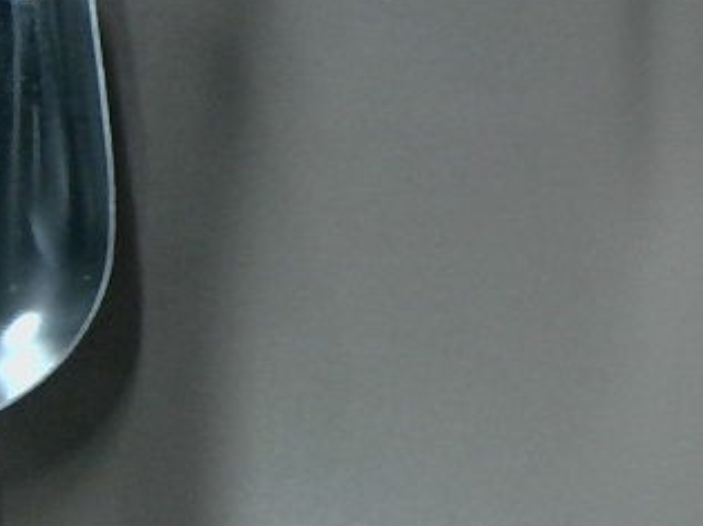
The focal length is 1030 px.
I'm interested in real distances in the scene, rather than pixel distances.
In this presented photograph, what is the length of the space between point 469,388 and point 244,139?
0.106 metres

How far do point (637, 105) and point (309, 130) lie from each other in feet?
0.347

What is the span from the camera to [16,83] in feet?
1.021

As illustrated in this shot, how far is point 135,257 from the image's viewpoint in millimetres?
332

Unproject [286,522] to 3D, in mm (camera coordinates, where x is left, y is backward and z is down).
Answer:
(19, -334, 80)

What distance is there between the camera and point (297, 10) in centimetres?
32.6

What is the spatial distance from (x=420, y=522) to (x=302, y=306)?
0.077 m

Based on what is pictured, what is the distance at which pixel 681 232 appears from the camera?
32.5 centimetres

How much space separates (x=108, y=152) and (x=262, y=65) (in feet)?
0.178

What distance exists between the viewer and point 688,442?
1.075ft

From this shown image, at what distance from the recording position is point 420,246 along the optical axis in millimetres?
328

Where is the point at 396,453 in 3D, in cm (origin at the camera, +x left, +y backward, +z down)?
(-1.4, -33.2, 5.9)

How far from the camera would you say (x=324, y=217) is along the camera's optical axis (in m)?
0.329

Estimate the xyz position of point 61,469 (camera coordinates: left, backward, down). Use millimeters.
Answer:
(87, -335, 62)

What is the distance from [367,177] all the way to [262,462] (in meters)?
0.094

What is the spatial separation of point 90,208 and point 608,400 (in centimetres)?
16.9

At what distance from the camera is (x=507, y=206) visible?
0.327 metres

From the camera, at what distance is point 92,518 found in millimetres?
336
